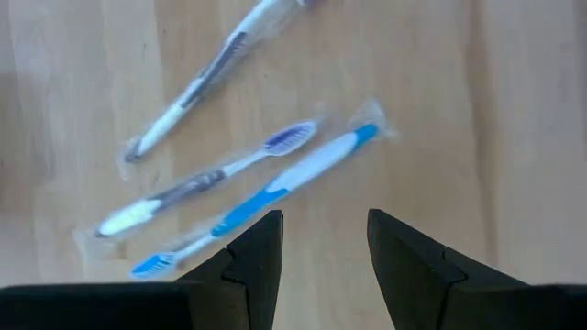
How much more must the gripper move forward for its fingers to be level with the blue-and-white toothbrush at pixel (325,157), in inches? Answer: 2.5 in.
